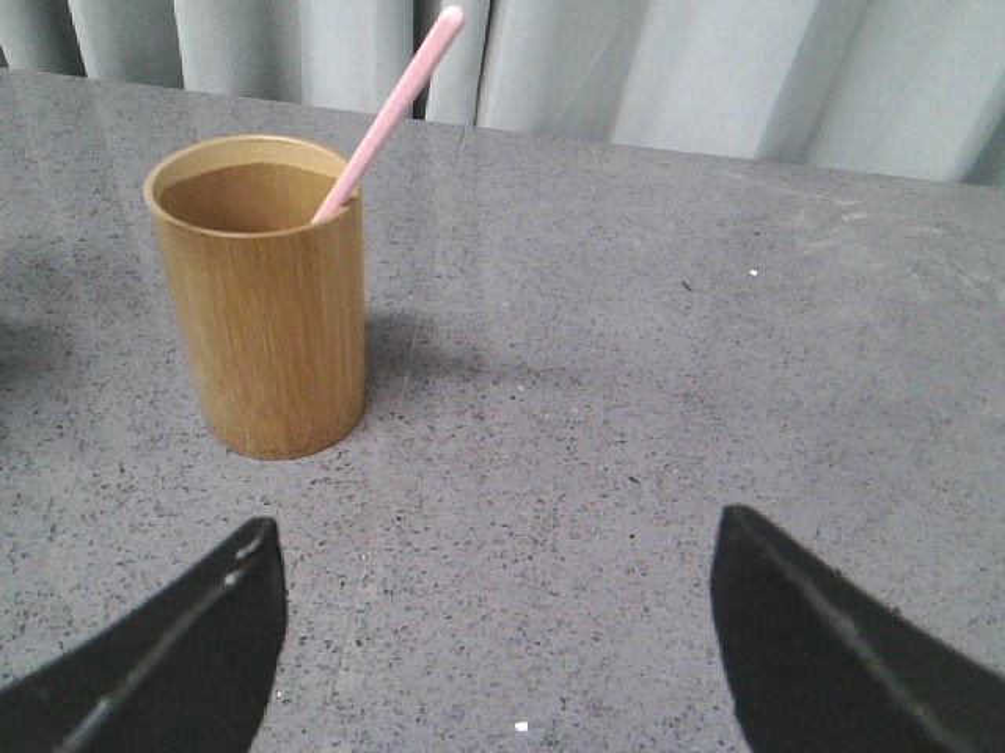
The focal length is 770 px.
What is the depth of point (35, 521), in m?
0.333
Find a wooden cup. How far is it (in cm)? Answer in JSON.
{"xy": [267, 283], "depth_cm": 29.6}
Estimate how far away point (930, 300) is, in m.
0.524
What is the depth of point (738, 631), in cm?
10.4
